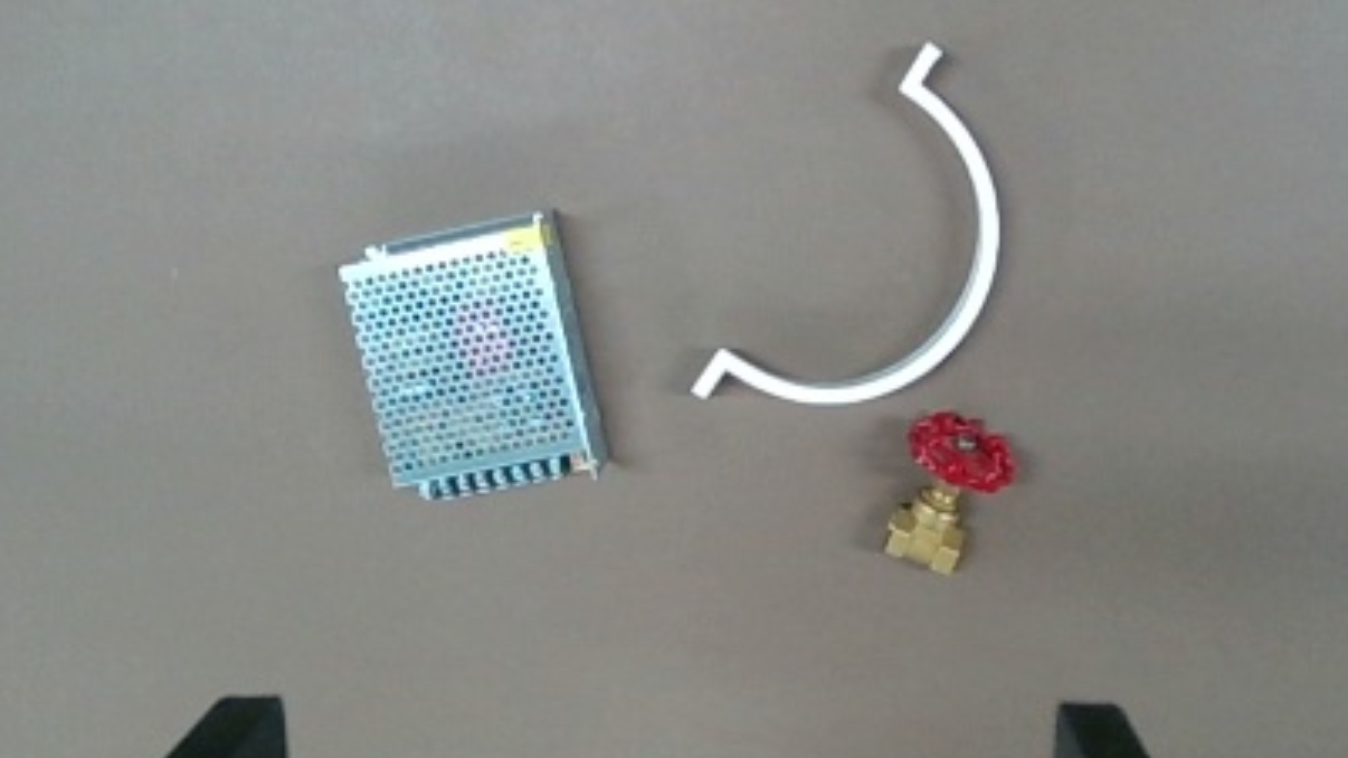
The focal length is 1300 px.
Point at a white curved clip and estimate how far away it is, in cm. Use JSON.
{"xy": [930, 353], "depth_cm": 61.9}
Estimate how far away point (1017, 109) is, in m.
0.619
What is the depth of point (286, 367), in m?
0.658
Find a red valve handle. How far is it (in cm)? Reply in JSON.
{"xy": [953, 444], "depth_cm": 60.8}
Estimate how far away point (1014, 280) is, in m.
0.628
